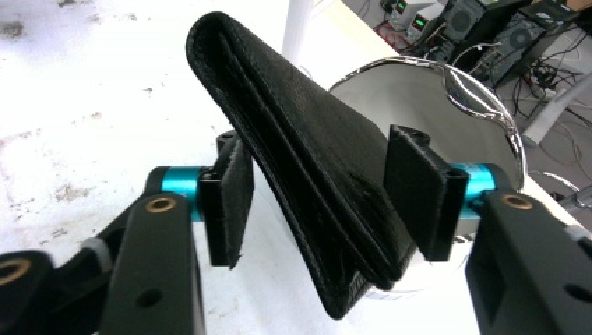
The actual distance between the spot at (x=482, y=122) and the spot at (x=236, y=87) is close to 156 mm.
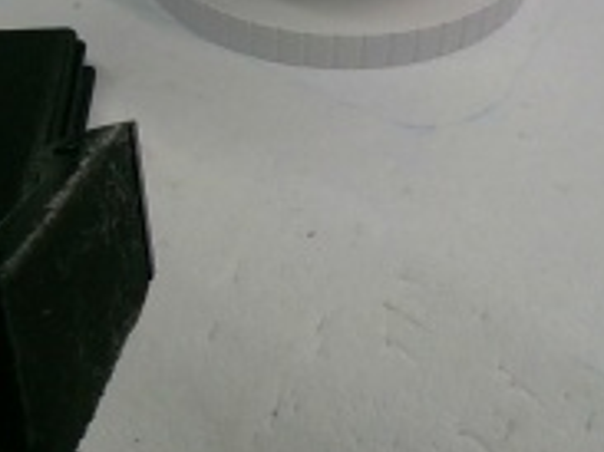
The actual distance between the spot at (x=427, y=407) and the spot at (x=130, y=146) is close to 106 mm.
